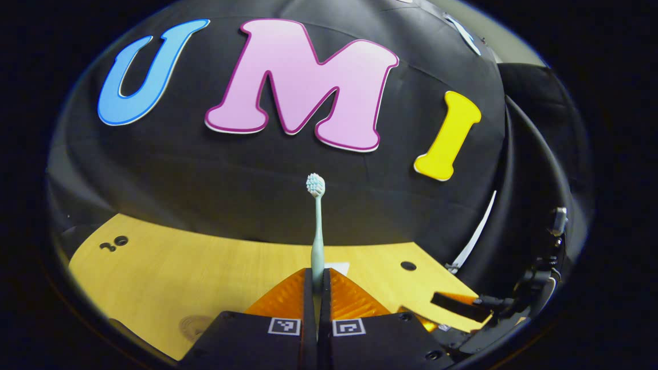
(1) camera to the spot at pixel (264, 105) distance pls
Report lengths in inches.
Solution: 11.6in
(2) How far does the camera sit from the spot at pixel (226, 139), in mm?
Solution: 301mm
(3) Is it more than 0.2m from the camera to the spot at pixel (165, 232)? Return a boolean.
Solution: true
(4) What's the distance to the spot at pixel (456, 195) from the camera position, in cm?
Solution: 54.5cm
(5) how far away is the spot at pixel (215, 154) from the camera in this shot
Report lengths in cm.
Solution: 30.7cm
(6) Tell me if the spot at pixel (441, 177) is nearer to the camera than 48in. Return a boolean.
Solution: true
